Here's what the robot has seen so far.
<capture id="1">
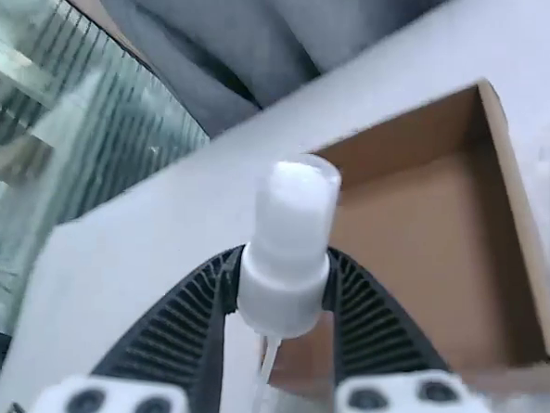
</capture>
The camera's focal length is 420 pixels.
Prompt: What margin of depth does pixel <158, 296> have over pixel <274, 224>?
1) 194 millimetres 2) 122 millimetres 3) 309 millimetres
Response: 3)

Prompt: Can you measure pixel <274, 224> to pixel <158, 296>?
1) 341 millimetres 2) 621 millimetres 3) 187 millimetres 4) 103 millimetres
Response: 1)

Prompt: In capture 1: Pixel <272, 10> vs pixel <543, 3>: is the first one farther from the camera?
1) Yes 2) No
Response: 1)

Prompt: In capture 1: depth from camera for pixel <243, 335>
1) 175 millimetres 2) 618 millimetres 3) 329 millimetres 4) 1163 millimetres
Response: 3)

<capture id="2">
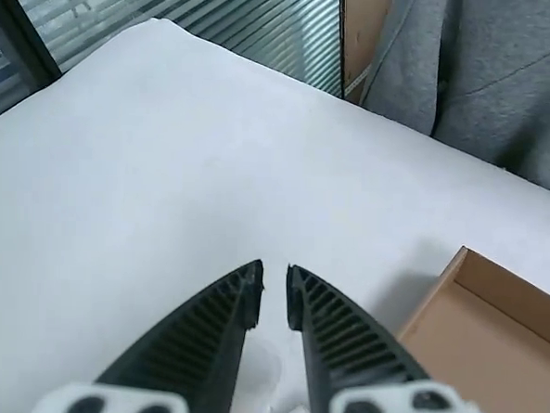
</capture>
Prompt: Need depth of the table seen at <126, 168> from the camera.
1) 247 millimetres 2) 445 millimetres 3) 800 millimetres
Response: 2)

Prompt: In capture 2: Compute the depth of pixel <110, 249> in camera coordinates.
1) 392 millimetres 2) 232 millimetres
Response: 1)

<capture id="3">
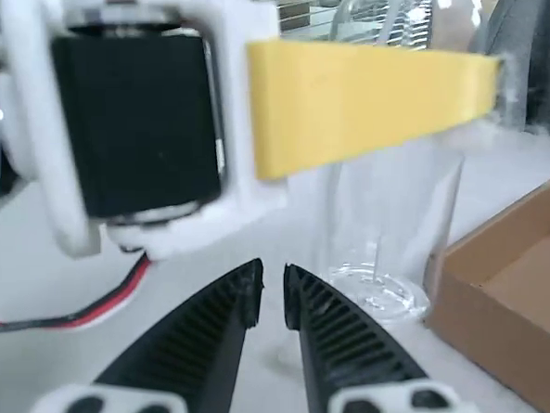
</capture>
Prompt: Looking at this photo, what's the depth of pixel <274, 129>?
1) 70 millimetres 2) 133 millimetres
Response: 1)

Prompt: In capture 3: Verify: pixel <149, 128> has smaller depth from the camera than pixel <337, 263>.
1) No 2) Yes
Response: 2)

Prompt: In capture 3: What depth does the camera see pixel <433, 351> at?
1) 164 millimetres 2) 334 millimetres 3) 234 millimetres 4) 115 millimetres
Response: 3)

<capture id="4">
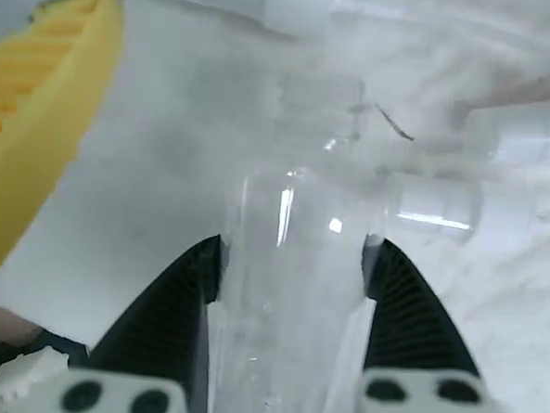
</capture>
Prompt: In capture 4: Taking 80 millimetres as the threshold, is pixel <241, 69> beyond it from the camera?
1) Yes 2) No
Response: 1)

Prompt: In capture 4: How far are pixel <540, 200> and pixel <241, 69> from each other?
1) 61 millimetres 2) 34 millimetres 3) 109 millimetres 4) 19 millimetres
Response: 3)

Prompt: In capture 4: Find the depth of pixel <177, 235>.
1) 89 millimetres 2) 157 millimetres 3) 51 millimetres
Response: 2)

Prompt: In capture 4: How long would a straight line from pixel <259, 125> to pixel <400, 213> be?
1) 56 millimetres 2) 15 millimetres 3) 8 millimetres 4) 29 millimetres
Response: 1)

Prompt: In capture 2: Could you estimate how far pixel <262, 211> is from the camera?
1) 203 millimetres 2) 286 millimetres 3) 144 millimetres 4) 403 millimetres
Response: 4)

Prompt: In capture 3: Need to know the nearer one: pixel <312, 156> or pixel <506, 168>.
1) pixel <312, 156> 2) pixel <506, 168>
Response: 1)

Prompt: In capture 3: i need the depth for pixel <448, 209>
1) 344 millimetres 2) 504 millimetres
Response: 1)

